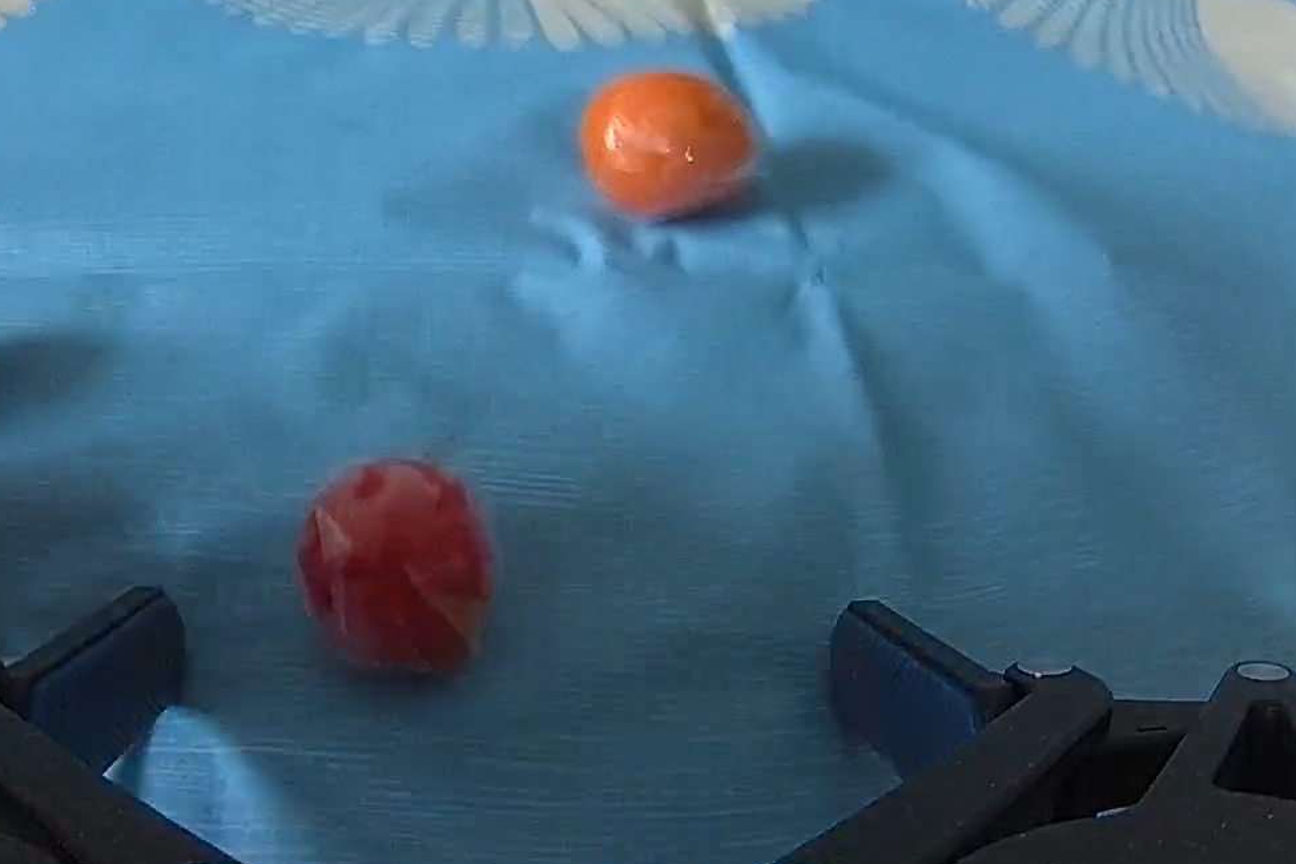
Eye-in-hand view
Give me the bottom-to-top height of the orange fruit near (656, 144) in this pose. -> 25 millimeters
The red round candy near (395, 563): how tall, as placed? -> 22 millimeters
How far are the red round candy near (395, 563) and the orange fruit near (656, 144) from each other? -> 115 millimeters
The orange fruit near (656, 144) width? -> 38 millimeters
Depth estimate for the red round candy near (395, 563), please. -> 126 millimeters
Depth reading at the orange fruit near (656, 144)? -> 204 millimeters
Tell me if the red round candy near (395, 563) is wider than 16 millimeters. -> Yes
